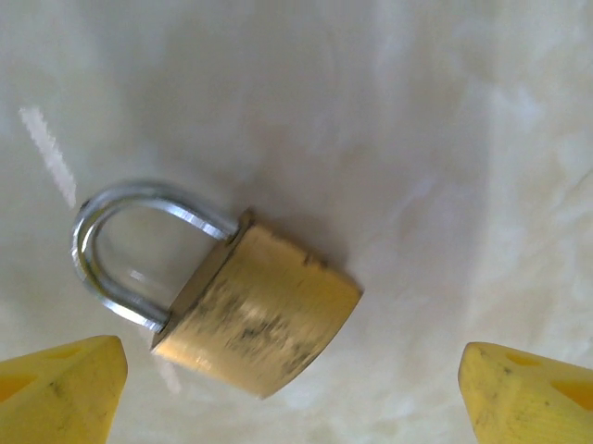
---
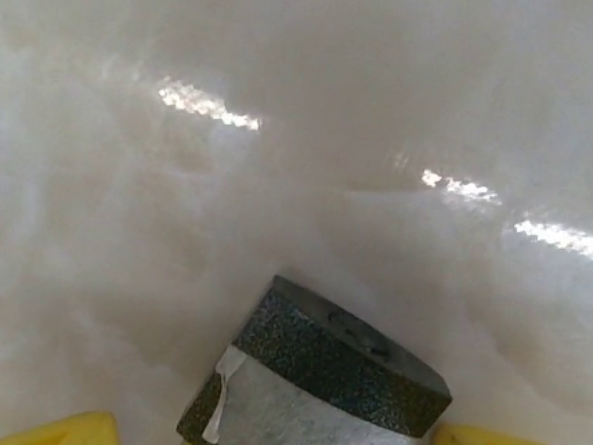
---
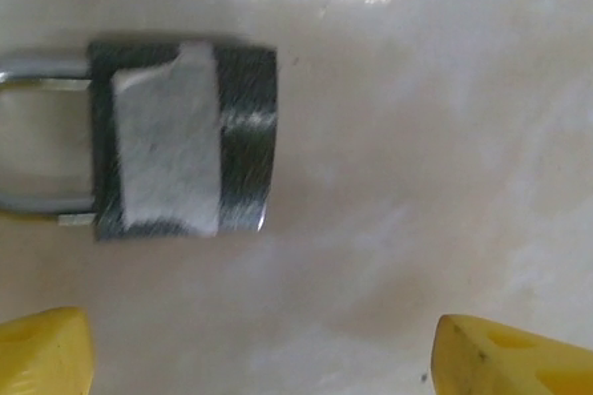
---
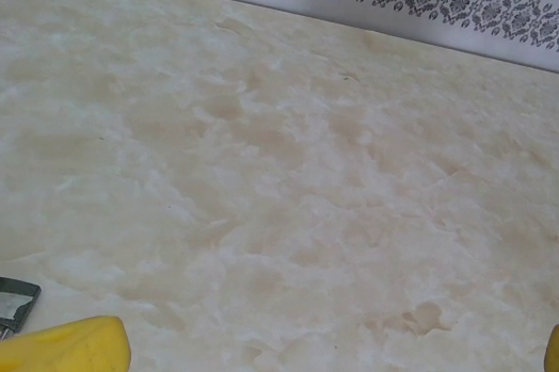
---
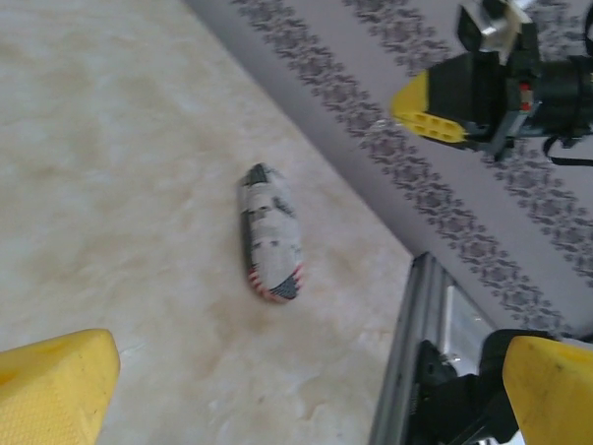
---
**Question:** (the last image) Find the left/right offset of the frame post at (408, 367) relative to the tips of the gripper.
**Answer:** 118 millimetres right

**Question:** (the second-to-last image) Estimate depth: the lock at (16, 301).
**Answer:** 253 millimetres

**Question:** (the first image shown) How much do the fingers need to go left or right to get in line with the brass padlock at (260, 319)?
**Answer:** 9 millimetres left

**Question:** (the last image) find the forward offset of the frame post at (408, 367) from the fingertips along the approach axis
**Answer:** 267 millimetres

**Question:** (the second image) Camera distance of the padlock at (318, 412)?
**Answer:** 79 millimetres

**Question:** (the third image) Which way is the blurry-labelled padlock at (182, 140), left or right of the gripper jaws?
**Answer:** left

